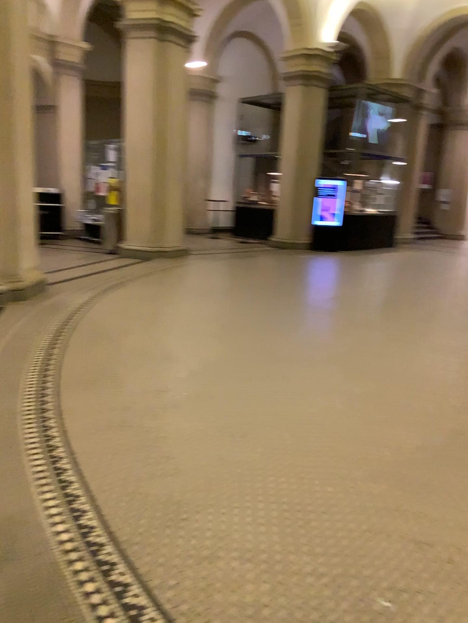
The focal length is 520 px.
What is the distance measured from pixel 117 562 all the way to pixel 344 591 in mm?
831

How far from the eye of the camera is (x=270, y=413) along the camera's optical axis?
330cm

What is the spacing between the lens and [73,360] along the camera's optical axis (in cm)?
400

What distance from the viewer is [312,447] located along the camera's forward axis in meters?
2.88

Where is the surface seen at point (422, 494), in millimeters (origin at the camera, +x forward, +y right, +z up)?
(2469, 900, -905)

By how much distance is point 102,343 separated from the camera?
4441 millimetres

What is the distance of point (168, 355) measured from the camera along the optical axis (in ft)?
14.0

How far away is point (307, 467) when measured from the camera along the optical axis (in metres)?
2.67

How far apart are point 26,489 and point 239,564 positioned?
105 cm

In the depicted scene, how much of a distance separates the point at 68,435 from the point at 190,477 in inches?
30.2

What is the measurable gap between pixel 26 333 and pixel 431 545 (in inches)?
145

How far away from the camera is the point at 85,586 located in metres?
1.79

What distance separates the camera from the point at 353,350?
15.4 feet

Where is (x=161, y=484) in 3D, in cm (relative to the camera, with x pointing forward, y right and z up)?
(245, -34, -85)

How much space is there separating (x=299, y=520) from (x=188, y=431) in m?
0.98

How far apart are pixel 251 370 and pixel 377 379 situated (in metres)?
0.98

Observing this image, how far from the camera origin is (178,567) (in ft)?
6.29

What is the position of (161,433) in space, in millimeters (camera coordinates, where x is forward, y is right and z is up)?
(2955, -412, -735)
